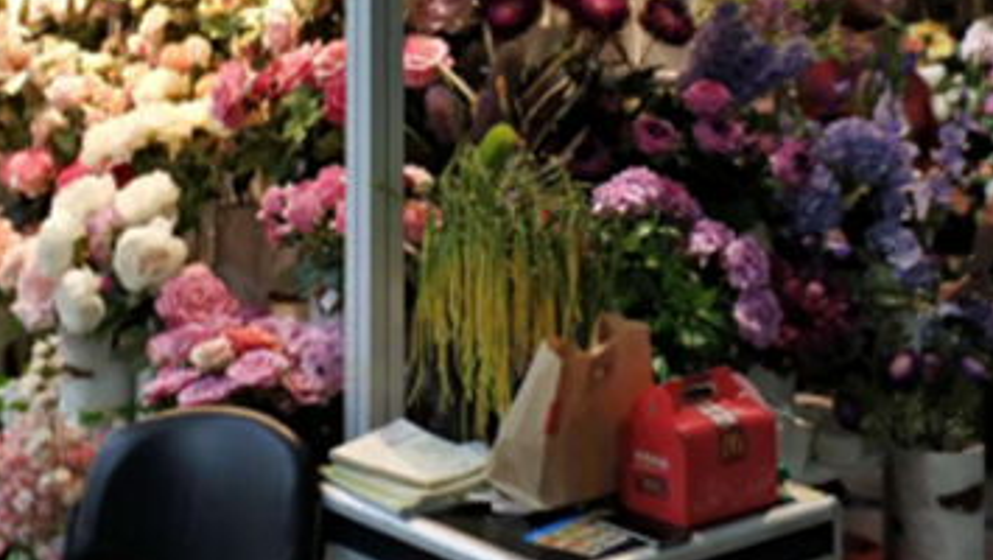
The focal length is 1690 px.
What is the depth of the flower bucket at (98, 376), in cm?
328.3
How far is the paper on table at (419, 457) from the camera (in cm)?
264.5
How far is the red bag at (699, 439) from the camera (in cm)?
249.6
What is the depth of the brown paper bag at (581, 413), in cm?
249.4
